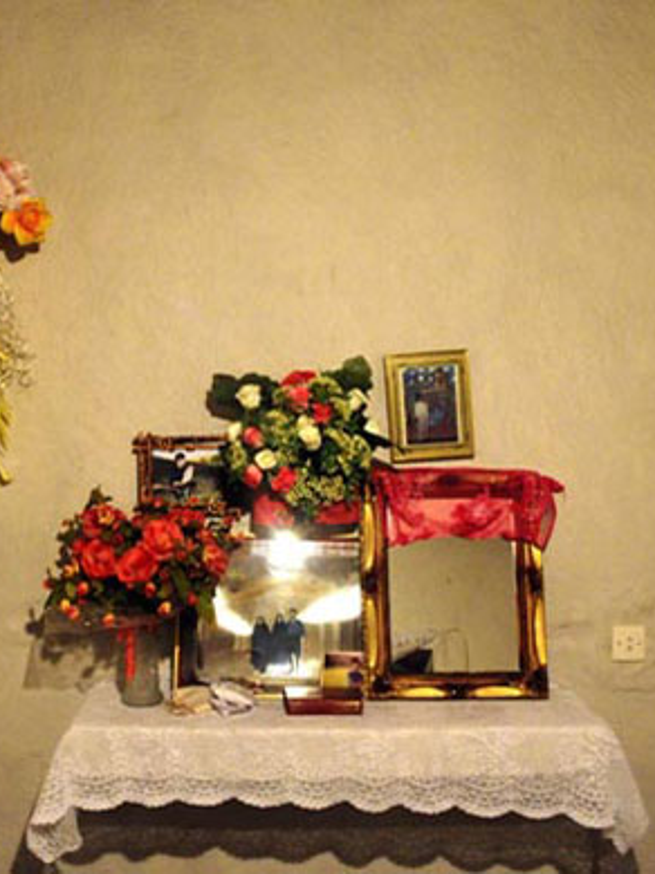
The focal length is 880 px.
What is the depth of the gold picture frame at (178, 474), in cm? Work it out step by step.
Opposite edges: (131, 442), (224, 442)
Real size: about 23.3 cm
Size in pixels = 224 - 131 = 93 px
Distance = focal length * real size / size in pixels = 880 * 23.3 / 93 = 220.5 cm
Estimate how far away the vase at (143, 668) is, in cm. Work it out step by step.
Opposite edges: (143, 619), (143, 708)
Real size: about 20.6 cm
Size in pixels = 708 - 619 = 89 px
Distance = focal length * real size / size in pixels = 880 * 20.6 / 89 = 203.7 cm
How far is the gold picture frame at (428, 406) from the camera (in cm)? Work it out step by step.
Opposite edges: (430, 350), (430, 462)
Real size: about 28.3 cm
Size in pixels = 462 - 350 = 112 px
Distance = focal length * real size / size in pixels = 880 * 28.3 / 112 = 222.4 cm
